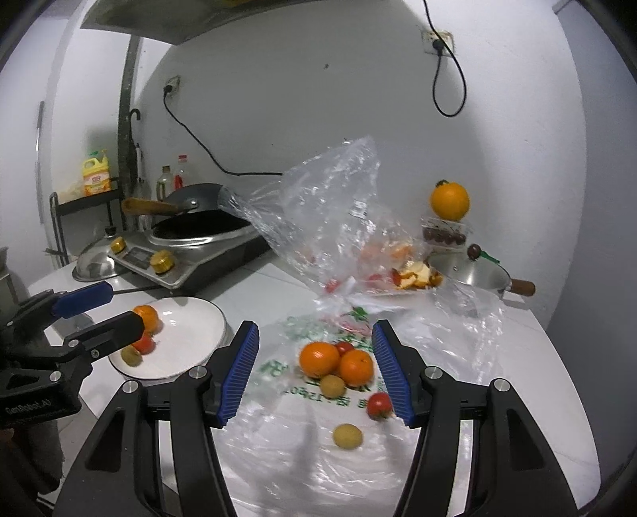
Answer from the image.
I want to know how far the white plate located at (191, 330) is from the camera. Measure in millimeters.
314 mm
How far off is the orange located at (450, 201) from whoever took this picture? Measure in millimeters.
477 mm
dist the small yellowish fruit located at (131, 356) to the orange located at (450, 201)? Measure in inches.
25.1 in
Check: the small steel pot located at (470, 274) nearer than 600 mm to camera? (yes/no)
yes
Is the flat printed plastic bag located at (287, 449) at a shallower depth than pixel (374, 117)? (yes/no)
yes
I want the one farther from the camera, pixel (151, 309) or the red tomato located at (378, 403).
pixel (151, 309)
